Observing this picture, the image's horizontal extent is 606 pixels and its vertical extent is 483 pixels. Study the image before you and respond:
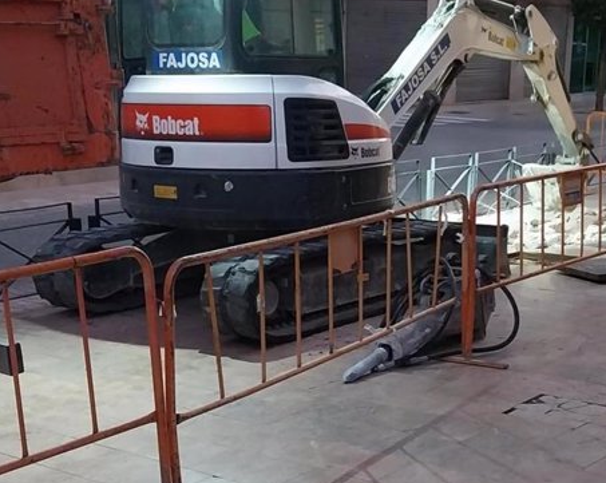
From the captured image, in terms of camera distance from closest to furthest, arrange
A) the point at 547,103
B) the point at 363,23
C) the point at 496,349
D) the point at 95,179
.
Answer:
the point at 496,349
the point at 547,103
the point at 95,179
the point at 363,23

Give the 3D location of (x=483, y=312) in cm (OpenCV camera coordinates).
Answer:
(133, 52, 719)

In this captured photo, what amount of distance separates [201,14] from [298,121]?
1161 mm

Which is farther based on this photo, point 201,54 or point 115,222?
point 115,222

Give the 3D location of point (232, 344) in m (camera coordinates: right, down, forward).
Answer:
(-0.55, 0.80, 7.68)

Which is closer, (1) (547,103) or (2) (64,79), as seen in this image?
(2) (64,79)

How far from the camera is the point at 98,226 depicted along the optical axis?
31.2 feet

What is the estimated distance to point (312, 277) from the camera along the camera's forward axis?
26.0 feet

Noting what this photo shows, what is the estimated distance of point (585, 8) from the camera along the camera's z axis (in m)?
25.5

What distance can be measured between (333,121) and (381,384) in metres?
2.31

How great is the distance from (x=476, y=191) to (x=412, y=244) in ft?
6.68

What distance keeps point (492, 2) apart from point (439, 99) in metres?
1.39

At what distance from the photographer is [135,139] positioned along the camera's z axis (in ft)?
26.4

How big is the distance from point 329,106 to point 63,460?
11.6 feet

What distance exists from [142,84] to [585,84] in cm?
2816

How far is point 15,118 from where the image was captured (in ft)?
20.0

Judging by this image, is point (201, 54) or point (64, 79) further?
point (201, 54)

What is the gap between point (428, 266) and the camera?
321 inches

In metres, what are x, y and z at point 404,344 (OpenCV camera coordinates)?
(0.69, 0.70, 6.70)

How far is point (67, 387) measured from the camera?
6.61 m

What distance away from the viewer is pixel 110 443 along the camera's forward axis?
5613 mm

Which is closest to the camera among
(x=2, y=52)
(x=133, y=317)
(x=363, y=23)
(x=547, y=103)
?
(x=2, y=52)

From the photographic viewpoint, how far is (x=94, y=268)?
28.1 ft
